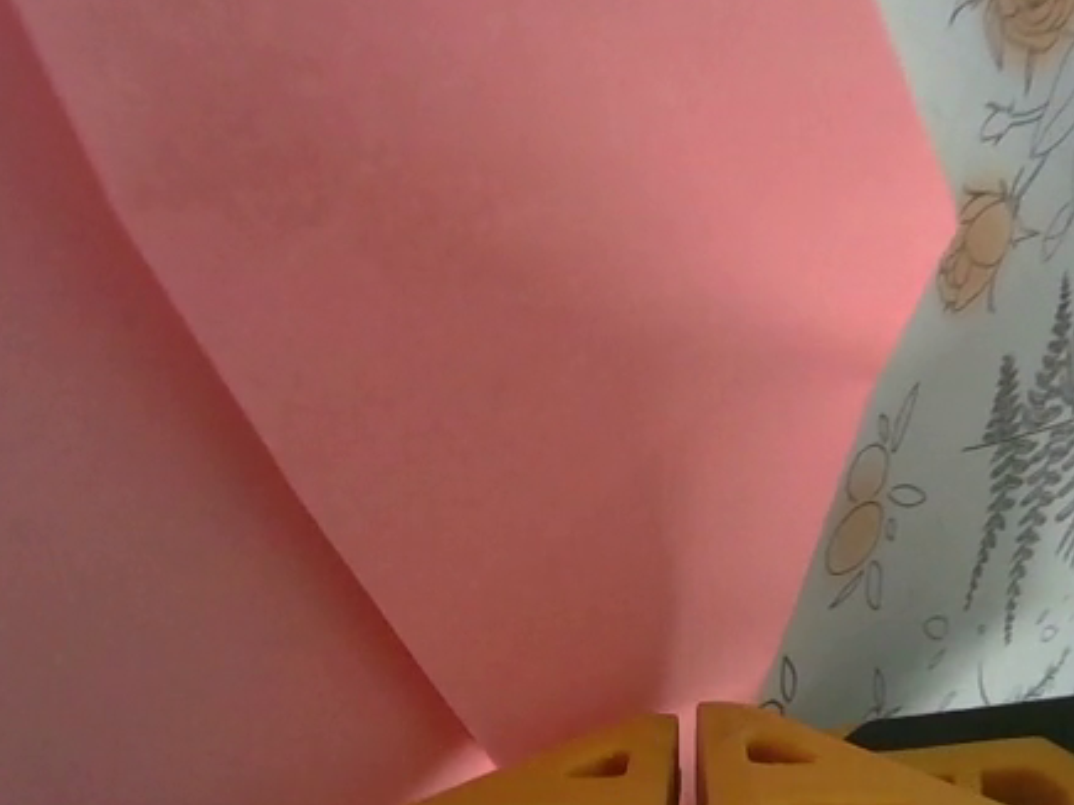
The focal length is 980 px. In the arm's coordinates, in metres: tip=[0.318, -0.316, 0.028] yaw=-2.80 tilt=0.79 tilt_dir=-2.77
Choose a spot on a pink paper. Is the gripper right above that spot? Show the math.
Pink paper: at (485, 114)
Going straight down, the gripper lands at: (591, 685)
Error right in the image ~ -0.006 m
Error up in the image ~ 0.060 m
Image right, in the arm's axes = (cos(yaw), sin(yaw)) = (cos(-2.80), sin(-2.80)) = (-0.942, -0.335)
Image up, in the arm's axes = (-sin(yaw), cos(yaw)) = (0.335, -0.942)
Move = error right * image right + error up * image up = -0.006 * (-0.942, -0.335) + 0.060 * (0.335, -0.942) = (0.026, -0.055) m
Target = tip + move = (0.318, -0.316) + (0.026, -0.055) = (0.344, -0.371) m
Distance to move = sqrt(0.026**2 + (-0.055)**2) = 0.061 m
Lined up (within 0.02 m)? 0.061 >= 0.02, so no
